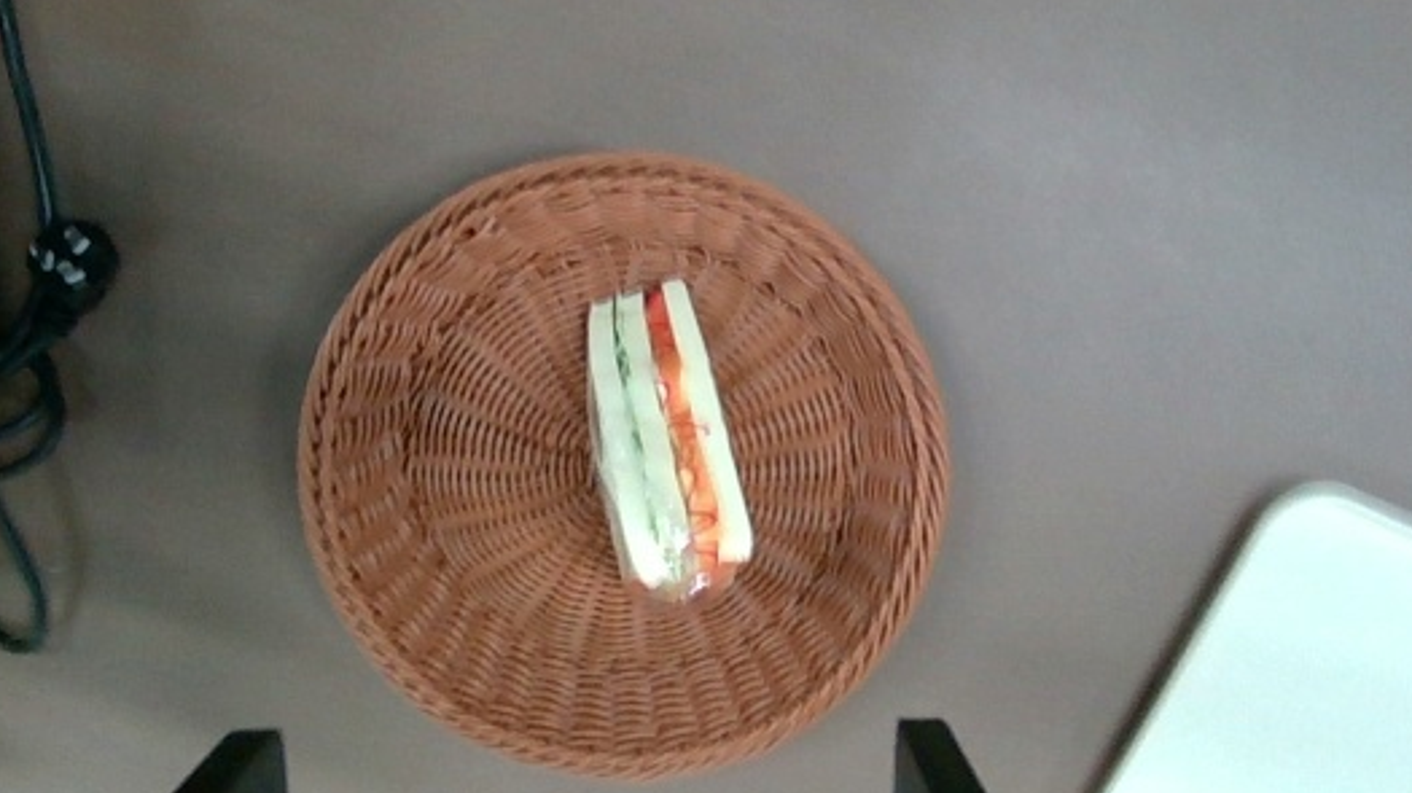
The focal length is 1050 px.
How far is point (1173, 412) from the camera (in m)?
0.522
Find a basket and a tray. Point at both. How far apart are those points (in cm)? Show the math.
Basket: pixel (437, 517), depth ≈ 51.7 cm
Tray: pixel (1364, 756), depth ≈ 55.9 cm
Gap across the image ≈ 50.6 cm
Depth gap = 55.9 − 51.7 = 4.2 cm
Total distance = √(gap across the image² + depth gap²) = √(50.6² + 4.2²) = 50.8 cm
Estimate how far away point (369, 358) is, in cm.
46.9
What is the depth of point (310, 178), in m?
0.493
